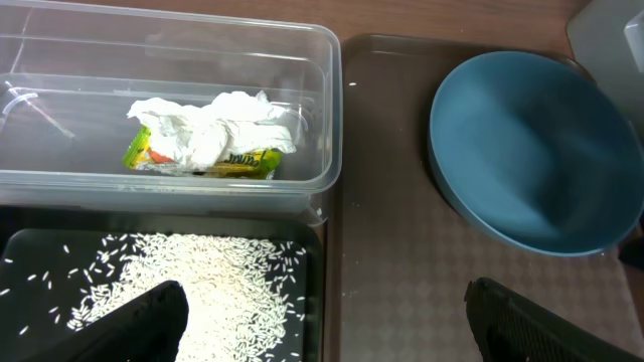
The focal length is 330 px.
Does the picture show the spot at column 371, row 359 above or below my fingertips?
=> The spot at column 371, row 359 appears below the fingertips in the picture.
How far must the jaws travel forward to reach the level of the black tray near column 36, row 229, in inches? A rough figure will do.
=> 6 in from the fingertips.
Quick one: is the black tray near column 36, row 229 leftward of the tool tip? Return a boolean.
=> true
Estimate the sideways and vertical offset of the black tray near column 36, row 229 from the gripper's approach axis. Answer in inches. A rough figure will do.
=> You'd move 9 in to the left and 3 in down.
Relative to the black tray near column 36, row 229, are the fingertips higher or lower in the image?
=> The fingertips are lower in the image.
